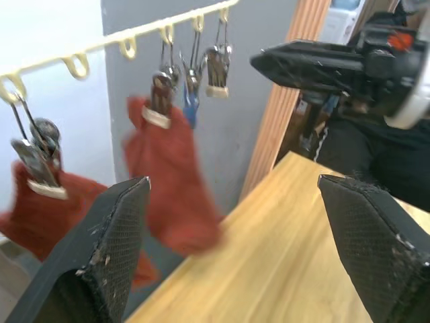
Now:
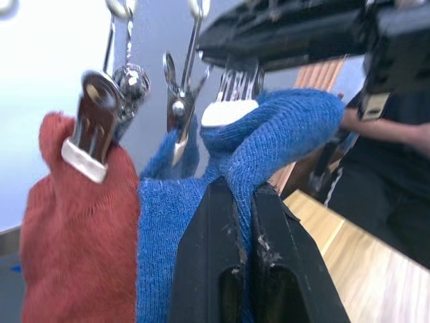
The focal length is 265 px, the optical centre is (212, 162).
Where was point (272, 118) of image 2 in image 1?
moved
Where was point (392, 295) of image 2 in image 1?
hidden
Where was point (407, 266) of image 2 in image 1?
hidden
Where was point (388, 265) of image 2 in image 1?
hidden
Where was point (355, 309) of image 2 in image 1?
hidden
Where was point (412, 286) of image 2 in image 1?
hidden
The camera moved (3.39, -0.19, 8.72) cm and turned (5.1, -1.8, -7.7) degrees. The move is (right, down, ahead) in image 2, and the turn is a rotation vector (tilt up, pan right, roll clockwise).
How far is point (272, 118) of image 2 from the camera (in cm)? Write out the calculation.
In image 1: it moved, so can't triangulate
Depth ≈ 9.0 cm
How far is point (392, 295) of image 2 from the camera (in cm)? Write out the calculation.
In image 1: hidden, so can't triangulate
Depth ≈ 33.0 cm
